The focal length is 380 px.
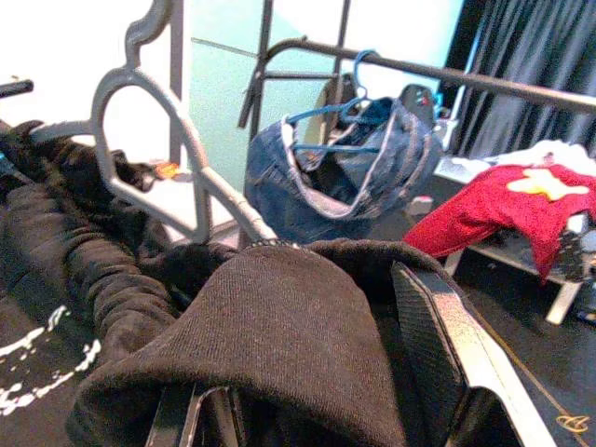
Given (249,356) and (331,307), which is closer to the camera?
(249,356)

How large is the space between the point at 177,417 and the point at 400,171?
22.69 inches

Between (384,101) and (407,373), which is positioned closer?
(407,373)

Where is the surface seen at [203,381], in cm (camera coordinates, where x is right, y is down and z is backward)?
(-1.6, 2.8, -6.4)

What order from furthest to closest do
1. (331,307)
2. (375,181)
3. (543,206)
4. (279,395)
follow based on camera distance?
(543,206), (375,181), (331,307), (279,395)

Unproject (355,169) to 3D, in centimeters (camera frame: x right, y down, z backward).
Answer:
(9.0, -7.6, -59.0)

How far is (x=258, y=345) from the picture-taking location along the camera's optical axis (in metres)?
0.069

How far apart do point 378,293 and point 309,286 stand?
2.3 cm

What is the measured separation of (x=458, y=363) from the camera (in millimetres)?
65

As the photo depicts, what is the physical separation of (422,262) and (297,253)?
0.033 meters

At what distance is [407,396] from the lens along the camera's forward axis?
0.072 metres

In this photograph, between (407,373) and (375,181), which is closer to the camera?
(407,373)

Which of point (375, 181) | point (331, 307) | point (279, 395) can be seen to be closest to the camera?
point (279, 395)

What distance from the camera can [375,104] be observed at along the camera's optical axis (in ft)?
1.966

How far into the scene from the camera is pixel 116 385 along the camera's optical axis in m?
0.066

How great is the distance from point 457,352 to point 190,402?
47 millimetres

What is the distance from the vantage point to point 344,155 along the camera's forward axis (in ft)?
1.985

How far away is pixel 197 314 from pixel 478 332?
0.055m

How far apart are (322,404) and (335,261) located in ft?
0.192

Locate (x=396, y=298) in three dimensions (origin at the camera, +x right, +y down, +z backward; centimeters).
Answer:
(2.5, 2.0, -9.6)

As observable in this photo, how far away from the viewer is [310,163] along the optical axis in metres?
0.608

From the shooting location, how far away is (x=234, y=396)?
0.218 ft

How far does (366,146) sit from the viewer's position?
1.983ft
